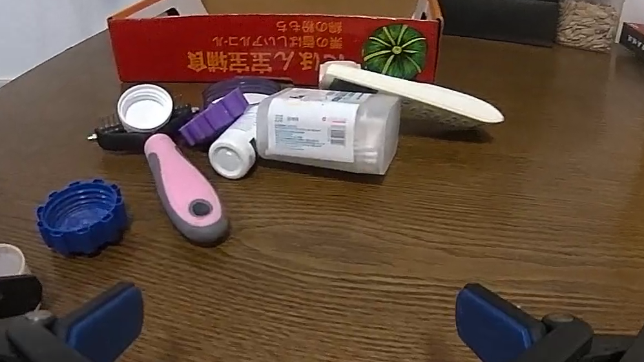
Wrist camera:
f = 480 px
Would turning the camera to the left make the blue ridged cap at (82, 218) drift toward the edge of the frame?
No.
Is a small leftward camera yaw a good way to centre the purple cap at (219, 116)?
Yes.
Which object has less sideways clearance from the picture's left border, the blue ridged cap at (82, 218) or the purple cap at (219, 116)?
The blue ridged cap.
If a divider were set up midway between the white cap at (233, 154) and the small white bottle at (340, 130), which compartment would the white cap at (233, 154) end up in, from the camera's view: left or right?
Left.
